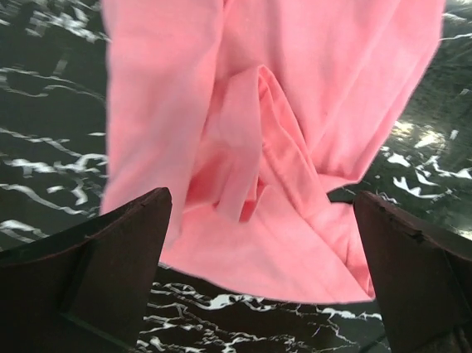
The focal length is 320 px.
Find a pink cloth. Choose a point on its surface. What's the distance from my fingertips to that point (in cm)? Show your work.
Where the fingertips would meet: at (262, 199), depth ≈ 14.9 cm
Pink cloth: at (266, 71), depth ≈ 18.5 cm
Ahead = object depth - fingertip depth = 18.5 - 14.9 = 3.6 cm
Right of the fingertips ≈ 0.2 cm
Down from the fingertips ≈ -6.8 cm
Distance = √(ahead² + right² + down²) = √(3.6² + 0.2² + (-6.8)²) = 7.7 cm
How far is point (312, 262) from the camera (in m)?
0.23
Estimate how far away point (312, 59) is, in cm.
18.3
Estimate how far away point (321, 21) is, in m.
0.17
